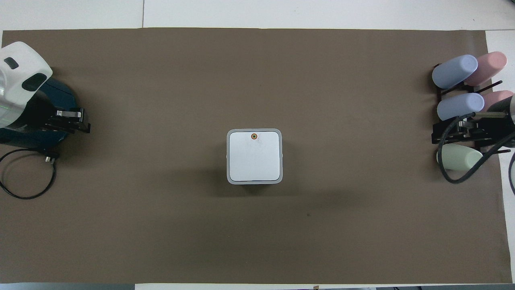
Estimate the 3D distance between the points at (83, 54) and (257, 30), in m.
0.569
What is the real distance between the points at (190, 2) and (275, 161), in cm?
61.1
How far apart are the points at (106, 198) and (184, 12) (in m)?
0.642
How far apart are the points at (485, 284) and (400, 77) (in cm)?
66.7
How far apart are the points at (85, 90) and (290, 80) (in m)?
0.654
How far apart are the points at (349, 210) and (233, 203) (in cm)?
35.3
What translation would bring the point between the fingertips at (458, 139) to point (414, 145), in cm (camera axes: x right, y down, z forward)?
10.1, 1.1, 32.5
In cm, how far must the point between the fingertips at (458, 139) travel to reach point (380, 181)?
34.1
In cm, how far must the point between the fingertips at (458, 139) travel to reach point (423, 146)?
34.2
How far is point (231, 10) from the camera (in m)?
0.913
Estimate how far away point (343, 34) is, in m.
0.894
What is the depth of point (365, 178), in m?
0.845
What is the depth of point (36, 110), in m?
0.427
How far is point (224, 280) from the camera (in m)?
0.813
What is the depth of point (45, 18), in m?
0.917
